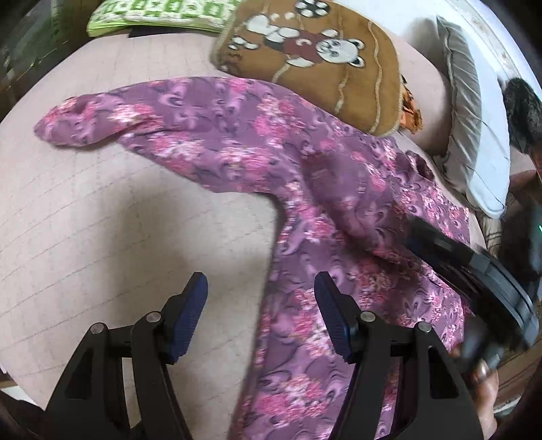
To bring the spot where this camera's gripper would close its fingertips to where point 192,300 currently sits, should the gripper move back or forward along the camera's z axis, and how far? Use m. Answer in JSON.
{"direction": "back", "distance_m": 0.040}

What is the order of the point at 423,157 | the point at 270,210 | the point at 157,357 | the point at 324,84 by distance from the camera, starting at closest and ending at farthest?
1. the point at 157,357
2. the point at 270,210
3. the point at 324,84
4. the point at 423,157

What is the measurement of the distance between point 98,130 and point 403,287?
1.234 ft

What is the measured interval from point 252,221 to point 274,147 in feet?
0.28

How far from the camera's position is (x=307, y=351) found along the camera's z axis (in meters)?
0.14

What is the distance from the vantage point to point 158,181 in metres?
0.17

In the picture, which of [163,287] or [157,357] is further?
[163,287]

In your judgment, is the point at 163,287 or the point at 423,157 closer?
the point at 163,287

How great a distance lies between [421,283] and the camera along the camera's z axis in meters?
0.20

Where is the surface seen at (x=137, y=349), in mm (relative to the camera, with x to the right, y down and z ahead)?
(-44, 45, 53)

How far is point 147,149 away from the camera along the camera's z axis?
171 mm

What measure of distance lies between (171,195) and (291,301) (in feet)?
0.44

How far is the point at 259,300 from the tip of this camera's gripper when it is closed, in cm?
3.9

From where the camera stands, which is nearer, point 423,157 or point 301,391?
point 301,391

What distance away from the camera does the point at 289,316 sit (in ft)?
0.49

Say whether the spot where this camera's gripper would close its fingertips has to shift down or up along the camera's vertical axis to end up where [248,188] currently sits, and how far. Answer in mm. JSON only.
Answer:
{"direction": "up", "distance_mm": 65}

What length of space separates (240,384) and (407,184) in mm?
338

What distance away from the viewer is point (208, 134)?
19.4cm

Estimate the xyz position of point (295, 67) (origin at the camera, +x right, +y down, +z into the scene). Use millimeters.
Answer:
(52, -242, 260)

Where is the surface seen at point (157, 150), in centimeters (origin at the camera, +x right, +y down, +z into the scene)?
(-10.0, -6.7, 17.1)

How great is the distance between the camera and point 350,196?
194 millimetres

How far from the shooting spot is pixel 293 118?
218 mm

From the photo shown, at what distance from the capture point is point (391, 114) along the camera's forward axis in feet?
0.90

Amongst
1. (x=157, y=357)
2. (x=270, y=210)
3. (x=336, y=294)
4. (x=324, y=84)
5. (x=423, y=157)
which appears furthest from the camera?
(x=423, y=157)

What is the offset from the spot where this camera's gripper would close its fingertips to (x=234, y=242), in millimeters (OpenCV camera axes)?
(-23, -17, 41)

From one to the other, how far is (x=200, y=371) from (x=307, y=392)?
86 mm

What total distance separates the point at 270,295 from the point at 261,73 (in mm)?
295
